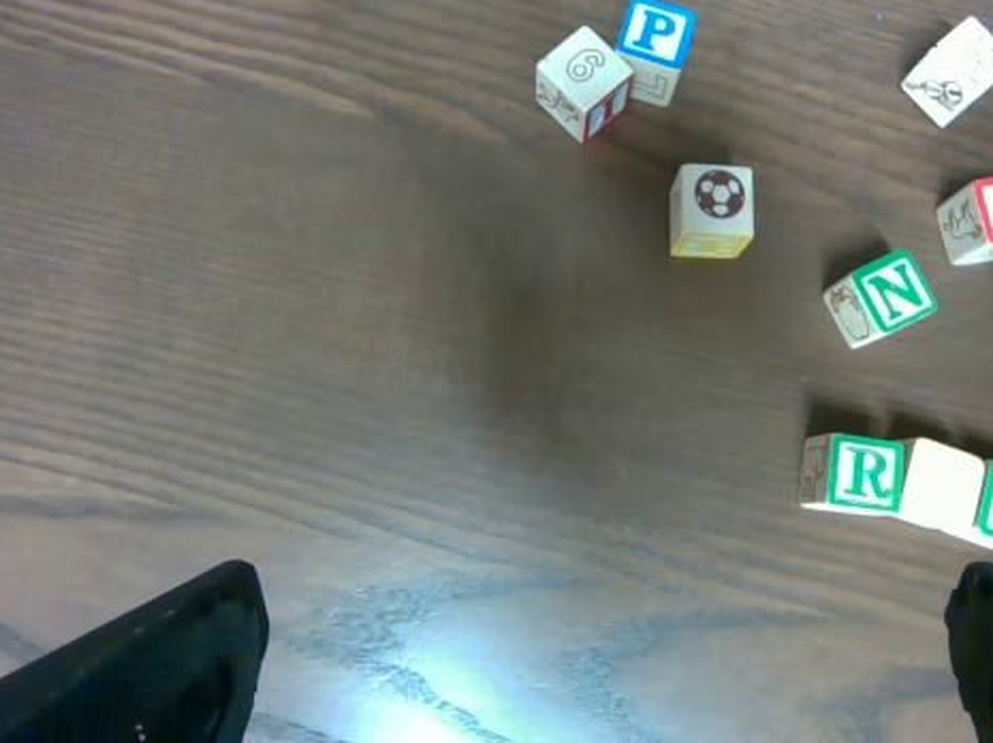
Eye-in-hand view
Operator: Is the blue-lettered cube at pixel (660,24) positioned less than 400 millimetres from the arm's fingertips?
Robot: yes
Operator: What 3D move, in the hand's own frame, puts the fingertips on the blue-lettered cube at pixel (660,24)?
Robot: right 26 millimetres, up 71 millimetres, forward 259 millimetres
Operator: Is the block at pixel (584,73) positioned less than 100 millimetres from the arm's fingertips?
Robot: no
